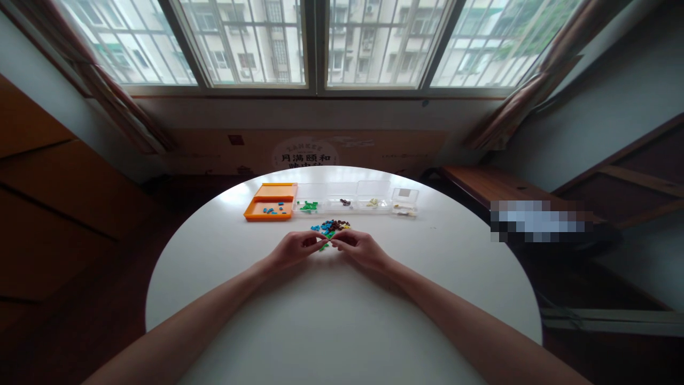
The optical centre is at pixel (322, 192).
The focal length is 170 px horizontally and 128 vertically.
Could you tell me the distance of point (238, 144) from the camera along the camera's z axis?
1.272 m

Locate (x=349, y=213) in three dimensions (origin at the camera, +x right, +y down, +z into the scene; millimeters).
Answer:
(77, 79, 474)

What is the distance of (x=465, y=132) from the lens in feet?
4.029

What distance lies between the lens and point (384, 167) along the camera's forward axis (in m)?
1.449

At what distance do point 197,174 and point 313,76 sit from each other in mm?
1323

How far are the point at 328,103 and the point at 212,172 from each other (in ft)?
3.876

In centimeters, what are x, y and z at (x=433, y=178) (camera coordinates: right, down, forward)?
(85.7, -14.7, 129.7)

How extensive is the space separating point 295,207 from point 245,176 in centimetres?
126.1

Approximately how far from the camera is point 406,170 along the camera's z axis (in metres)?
1.464

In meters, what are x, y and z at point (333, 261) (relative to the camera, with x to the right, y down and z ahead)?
(0.024, 0.190, 0.352)

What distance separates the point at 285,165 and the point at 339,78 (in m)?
0.959

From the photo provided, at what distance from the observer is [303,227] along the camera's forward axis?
43.0cm

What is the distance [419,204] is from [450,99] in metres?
1.146

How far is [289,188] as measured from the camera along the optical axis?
56.3 centimetres

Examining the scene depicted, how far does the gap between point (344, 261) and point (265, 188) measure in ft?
1.248

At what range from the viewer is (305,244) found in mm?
362

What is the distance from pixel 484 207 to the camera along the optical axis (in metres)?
0.883

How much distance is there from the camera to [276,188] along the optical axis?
565 millimetres
